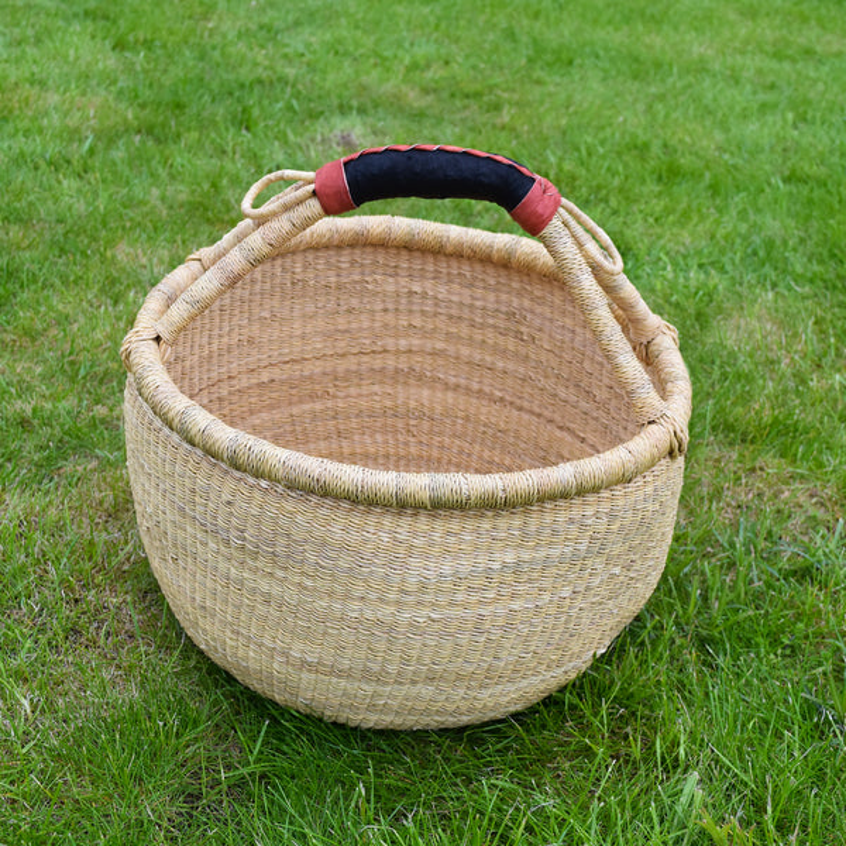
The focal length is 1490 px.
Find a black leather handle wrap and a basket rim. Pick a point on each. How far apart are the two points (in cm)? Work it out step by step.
Black leather handle wrap: at (436, 181), depth ≈ 102.6 cm
Basket rim: at (398, 481), depth ≈ 94.3 cm
Gap across the image ≈ 20.5 cm
Depth gap = 102.6 - 94.3 = 8.3 cm
Straight-line distance = sqrt(gap across the image^2 + depth gap^2) = sqrt(20.5^2 + 8.3^2) = 22.1 cm
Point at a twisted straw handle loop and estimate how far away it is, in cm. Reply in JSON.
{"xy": [279, 198], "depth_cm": 109.2}
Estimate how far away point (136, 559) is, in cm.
124.2
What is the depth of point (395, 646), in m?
0.997
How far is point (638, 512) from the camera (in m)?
1.014
